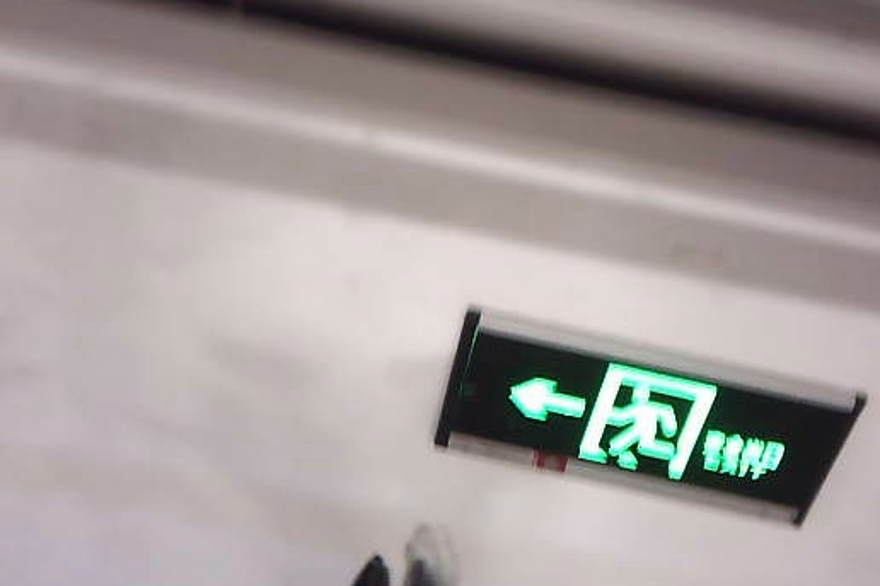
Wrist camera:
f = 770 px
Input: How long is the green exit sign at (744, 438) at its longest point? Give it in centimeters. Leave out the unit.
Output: 30.8
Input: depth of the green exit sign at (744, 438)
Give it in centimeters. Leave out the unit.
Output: 61.5
